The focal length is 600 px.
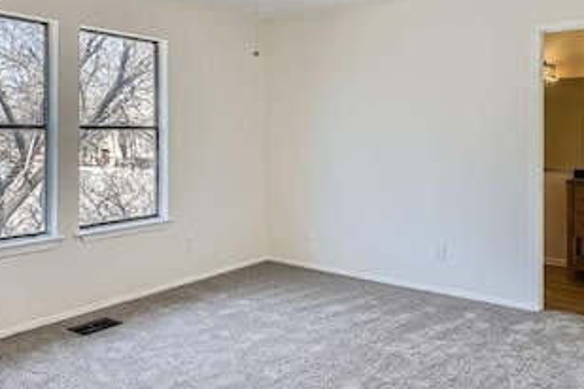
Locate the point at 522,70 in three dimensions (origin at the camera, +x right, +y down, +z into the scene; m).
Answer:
(1.65, -0.92, 4.73)

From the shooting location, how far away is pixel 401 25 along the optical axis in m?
5.18

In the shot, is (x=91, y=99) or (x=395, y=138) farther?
(x=395, y=138)

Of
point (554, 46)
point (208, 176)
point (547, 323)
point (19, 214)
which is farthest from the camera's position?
point (554, 46)

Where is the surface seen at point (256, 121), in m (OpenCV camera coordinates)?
(-0.37, -0.71, 5.87)

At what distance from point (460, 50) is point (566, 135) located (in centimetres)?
214

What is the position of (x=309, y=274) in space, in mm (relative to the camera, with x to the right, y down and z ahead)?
(119, 704, 5574)

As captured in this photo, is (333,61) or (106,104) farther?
(333,61)

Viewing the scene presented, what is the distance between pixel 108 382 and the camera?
3.05 meters

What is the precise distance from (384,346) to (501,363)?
616 millimetres

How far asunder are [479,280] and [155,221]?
2.54 metres

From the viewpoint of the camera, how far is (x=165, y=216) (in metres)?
4.87

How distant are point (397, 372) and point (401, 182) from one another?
86.8 inches

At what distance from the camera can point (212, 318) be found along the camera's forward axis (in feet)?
13.7

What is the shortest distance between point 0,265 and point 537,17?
4082mm

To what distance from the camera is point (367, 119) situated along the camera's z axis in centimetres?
543

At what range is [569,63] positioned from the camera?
253 inches

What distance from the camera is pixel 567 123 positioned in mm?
6520

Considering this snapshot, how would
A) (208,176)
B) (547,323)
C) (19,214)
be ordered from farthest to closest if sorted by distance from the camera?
(208,176) > (547,323) > (19,214)

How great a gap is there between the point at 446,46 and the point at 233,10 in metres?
1.84

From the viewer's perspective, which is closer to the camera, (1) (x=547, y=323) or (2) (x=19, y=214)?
(2) (x=19, y=214)

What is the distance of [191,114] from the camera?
5.05 meters

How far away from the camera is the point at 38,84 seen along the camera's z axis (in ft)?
12.4
